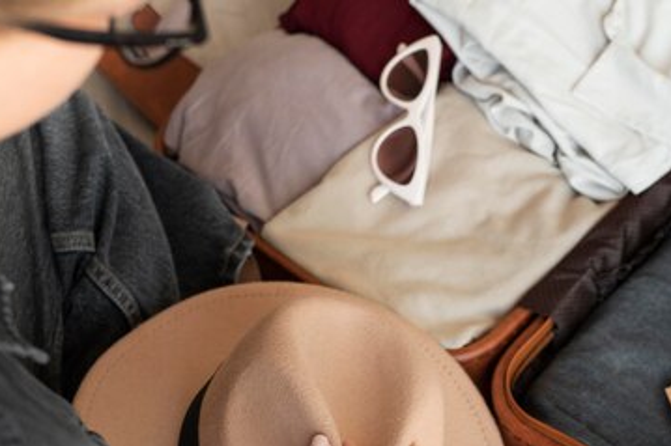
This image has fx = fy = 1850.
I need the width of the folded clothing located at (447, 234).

Around 0.25 m across.

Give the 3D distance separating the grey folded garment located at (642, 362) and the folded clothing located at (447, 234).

I get 0.18 m.

